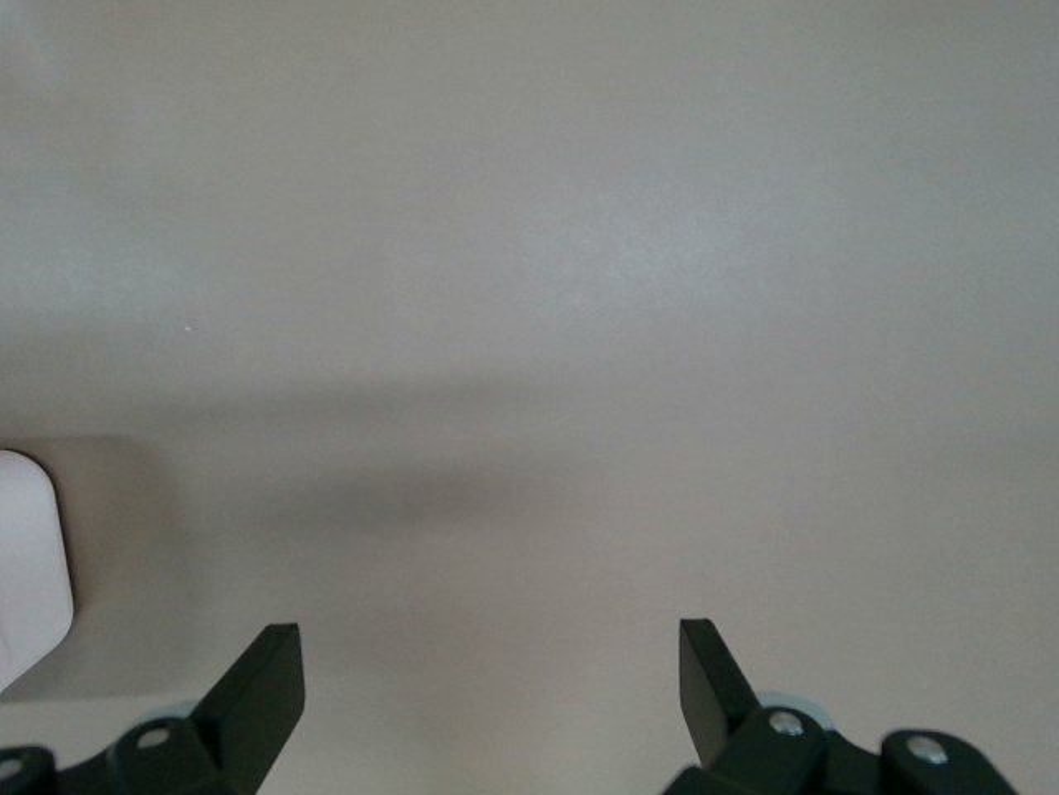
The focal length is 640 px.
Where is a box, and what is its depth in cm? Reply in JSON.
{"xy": [28, 565], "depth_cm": 53.3}
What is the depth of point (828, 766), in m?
0.10
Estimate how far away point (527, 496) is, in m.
0.58
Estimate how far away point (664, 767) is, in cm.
61.3
